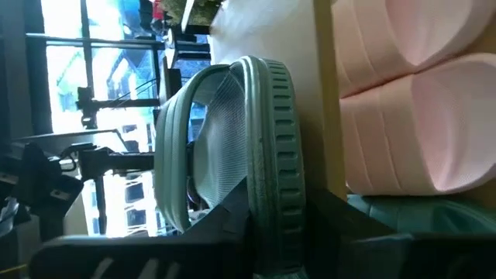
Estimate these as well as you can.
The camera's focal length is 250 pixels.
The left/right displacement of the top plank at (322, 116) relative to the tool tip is 2.5 centimetres to the right.
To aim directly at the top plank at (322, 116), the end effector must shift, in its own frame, up.
